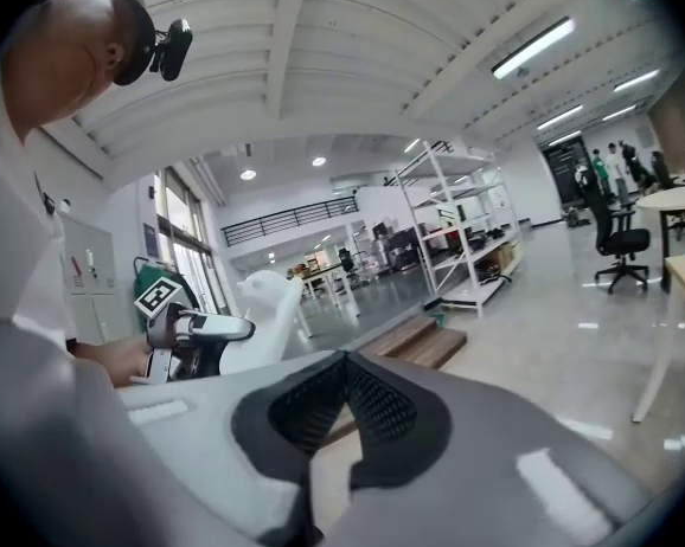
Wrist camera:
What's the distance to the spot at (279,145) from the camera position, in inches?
189.8 inches or so.

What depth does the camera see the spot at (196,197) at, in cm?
Approximately 448.0 centimetres.

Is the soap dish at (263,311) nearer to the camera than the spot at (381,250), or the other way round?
It looks like the soap dish at (263,311) is nearer.

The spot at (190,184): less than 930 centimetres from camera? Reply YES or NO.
YES.

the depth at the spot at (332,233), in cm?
About 702.7 centimetres from the camera.

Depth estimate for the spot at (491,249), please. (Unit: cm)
Estimated at 169.7 centimetres.

